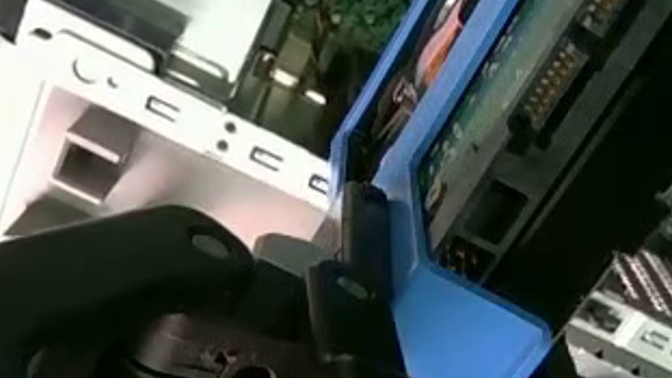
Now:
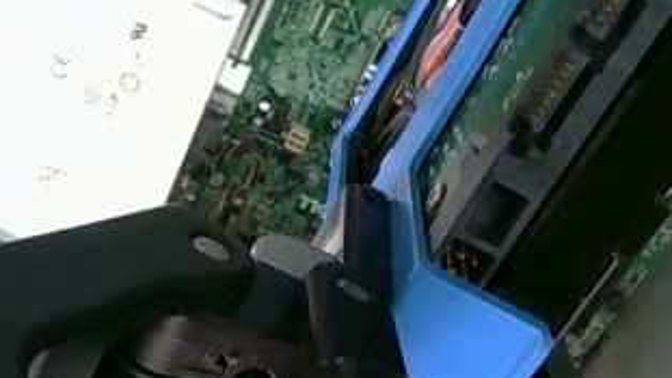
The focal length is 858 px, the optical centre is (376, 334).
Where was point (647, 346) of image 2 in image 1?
out of view
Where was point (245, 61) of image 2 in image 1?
out of view
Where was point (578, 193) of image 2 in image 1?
moved
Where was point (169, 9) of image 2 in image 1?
out of view
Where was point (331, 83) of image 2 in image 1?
out of view
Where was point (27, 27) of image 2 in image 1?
out of view
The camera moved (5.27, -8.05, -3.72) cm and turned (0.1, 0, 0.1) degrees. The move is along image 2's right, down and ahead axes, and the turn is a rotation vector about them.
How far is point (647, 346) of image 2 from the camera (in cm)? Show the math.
Match in image 1: out of view, so can't triangulate
Estimated depth ≈ 44.8 cm
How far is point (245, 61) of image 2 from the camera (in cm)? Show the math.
Match in image 1: out of view, so can't triangulate
Estimated depth ≈ 42.0 cm
